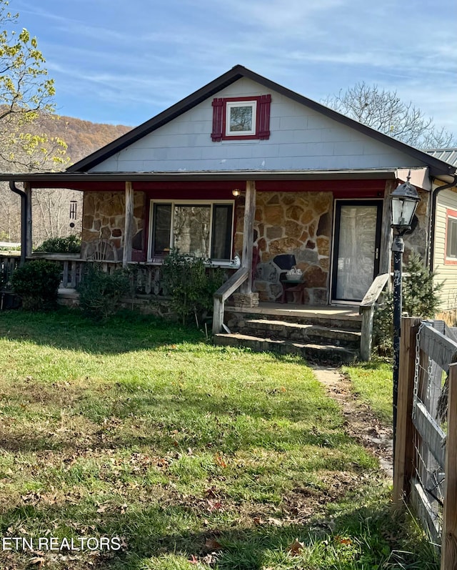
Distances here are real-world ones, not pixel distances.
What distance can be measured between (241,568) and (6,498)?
1.64 meters

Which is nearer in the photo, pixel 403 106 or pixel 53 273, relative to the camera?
pixel 53 273

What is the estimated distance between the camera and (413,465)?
3.39 m

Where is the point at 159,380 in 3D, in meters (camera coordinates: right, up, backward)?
(-0.83, -1.14, -6.70)

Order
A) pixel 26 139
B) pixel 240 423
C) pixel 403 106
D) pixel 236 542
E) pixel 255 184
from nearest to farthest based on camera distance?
1. pixel 236 542
2. pixel 240 423
3. pixel 255 184
4. pixel 26 139
5. pixel 403 106

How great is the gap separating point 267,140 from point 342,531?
406 inches

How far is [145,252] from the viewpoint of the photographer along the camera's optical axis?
13.4 metres

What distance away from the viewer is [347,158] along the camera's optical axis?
1178cm

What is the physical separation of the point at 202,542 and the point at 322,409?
292cm

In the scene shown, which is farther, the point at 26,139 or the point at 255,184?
the point at 26,139

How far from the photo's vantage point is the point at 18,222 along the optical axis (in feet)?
142

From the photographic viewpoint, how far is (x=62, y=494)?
144 inches

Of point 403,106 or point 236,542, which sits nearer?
point 236,542

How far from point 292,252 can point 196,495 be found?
28.7 ft

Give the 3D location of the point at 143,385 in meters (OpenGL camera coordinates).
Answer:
(-0.97, -1.16, -6.40)

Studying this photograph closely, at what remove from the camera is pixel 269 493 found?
3795 millimetres

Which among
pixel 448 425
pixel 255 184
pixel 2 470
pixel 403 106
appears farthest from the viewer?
pixel 403 106

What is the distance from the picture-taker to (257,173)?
10430mm

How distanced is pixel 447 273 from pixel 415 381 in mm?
9675

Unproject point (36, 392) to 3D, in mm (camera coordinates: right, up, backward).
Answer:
(-2048, -1152, -5941)

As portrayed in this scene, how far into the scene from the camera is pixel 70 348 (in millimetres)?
8297

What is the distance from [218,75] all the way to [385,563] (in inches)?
453

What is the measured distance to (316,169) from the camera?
11.3m
